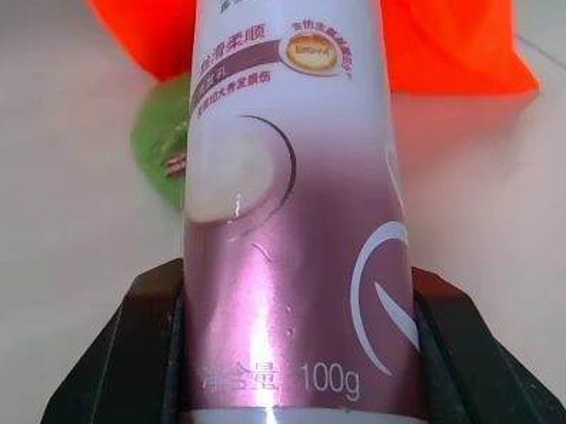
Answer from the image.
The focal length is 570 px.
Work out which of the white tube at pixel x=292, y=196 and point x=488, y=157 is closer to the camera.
white tube at pixel x=292, y=196

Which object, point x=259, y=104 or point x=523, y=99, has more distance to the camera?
point x=523, y=99

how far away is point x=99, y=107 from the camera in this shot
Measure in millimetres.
186

